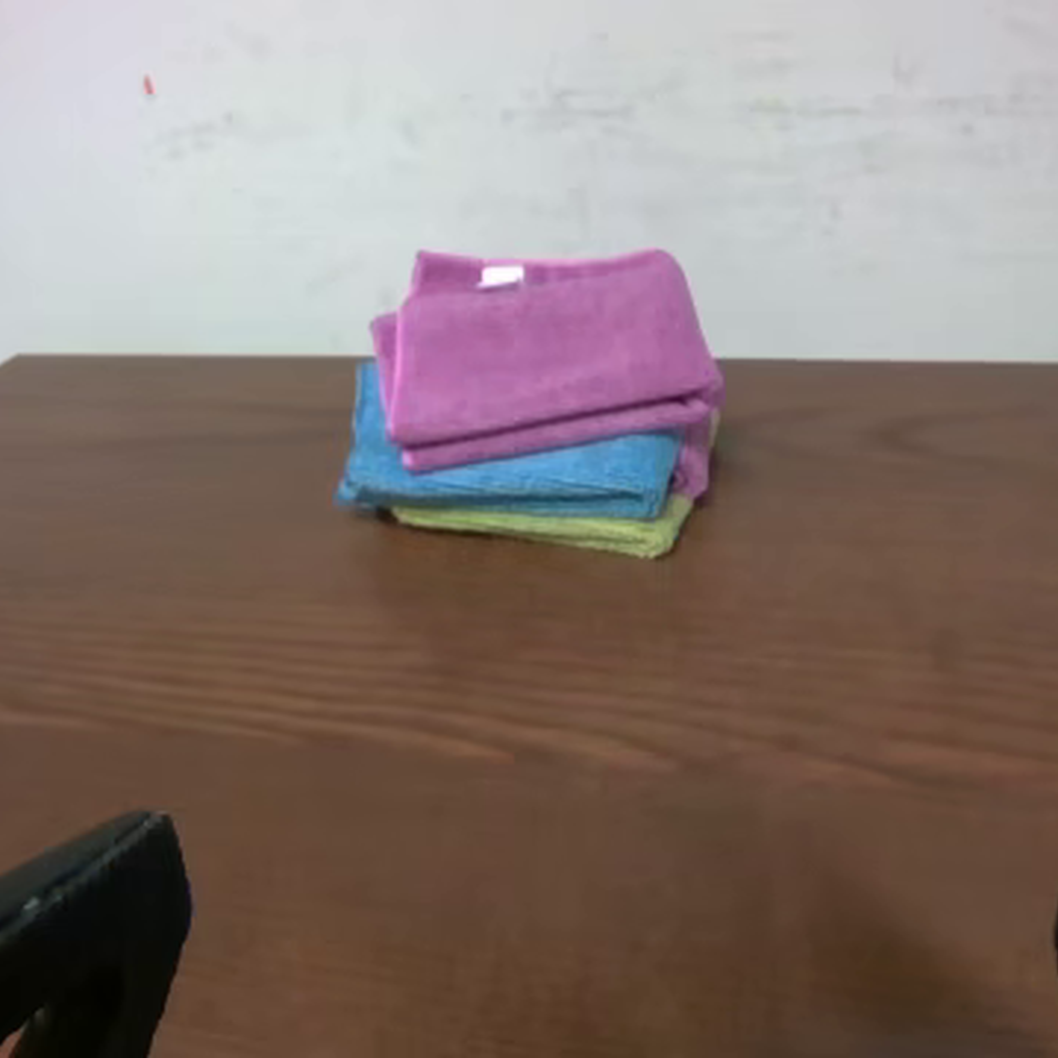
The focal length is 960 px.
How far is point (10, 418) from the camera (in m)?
0.611
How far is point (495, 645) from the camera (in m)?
0.387
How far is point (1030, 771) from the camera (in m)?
0.315
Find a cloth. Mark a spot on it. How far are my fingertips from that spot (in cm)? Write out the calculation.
Where the fingertips would meet: at (605, 869), depth ≈ 9.5 cm
Cloth: at (553, 362), depth ≈ 41.5 cm
Ahead = object depth - fingertip depth = 41.5 - 9.5 = 32.0 cm
Right of the fingertips ≈ -2.6 cm
Down from the fingertips ≈ -10.7 cm
Straight-line distance = √(ahead² + right² + down²) = √(32.0² + (-2.6)² + (-10.7)²) = 33.8 cm
